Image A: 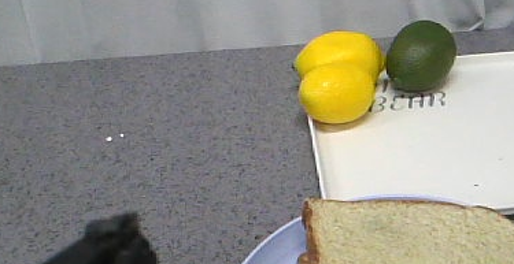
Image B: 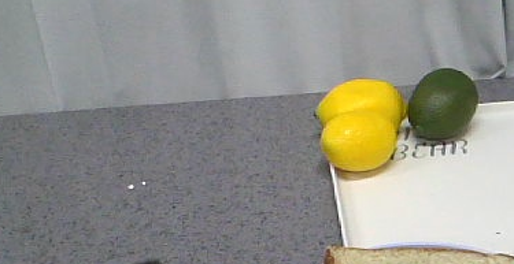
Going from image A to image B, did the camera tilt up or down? Up
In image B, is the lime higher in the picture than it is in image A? No
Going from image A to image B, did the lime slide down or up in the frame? Down
